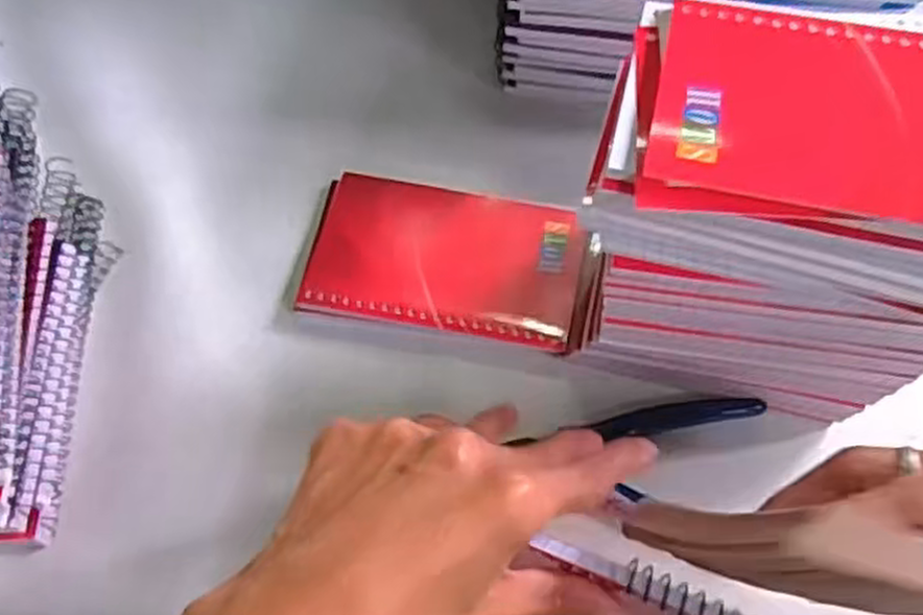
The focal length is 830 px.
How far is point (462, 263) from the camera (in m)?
0.405
